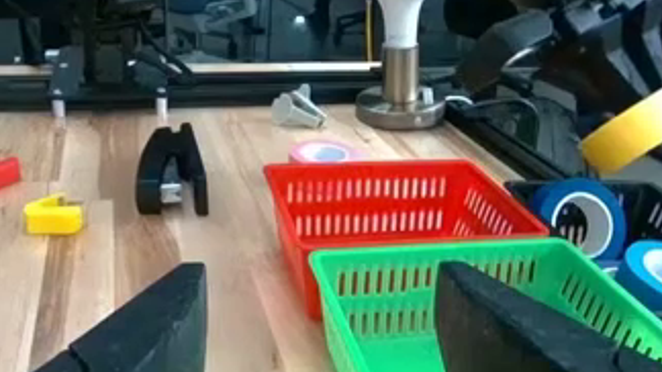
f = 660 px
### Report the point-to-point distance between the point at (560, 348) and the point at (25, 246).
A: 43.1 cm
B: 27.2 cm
A

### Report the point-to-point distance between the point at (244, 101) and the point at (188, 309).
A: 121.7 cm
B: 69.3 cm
B

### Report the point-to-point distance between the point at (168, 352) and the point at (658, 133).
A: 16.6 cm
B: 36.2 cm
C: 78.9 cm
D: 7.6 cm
B

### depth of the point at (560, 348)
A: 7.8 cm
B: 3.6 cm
A

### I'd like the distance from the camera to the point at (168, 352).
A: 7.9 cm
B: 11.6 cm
A

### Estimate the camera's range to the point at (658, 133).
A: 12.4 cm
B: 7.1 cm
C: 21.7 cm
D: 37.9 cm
D

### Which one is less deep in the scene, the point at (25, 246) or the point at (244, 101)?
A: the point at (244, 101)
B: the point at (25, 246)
B

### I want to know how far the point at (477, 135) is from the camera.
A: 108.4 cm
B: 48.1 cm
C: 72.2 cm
C

